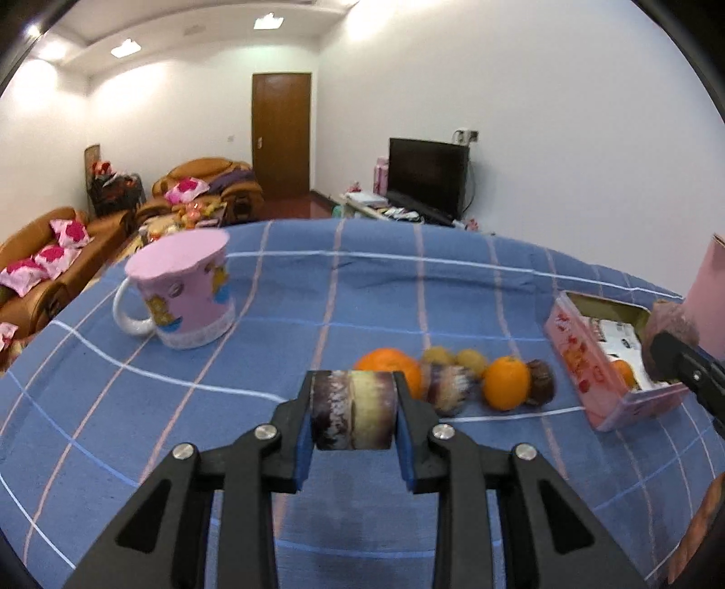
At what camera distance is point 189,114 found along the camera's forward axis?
103.55 inches

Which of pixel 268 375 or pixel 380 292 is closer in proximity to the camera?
pixel 268 375

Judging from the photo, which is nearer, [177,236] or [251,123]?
[177,236]

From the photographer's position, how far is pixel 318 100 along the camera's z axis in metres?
3.264

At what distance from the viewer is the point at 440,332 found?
25.0 centimetres

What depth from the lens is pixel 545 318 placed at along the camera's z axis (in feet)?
0.874

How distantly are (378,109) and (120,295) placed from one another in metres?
2.686

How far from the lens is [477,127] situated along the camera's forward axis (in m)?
1.254

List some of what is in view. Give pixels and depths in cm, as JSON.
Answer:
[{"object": "blue checked cloth", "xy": [272, 326], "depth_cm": 24.8}]

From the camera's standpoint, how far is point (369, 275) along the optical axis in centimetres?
29.1

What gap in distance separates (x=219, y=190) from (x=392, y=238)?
10.704 feet

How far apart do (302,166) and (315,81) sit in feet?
4.766

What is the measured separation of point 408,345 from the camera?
23.5 centimetres

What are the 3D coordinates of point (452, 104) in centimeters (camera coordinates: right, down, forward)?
(63.2, -132.5, 134.7)

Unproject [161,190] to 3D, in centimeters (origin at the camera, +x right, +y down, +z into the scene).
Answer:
(-247.6, -153.2, 268.7)

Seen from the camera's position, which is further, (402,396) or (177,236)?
(177,236)

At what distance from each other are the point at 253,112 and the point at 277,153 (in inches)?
30.66

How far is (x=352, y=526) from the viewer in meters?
0.112
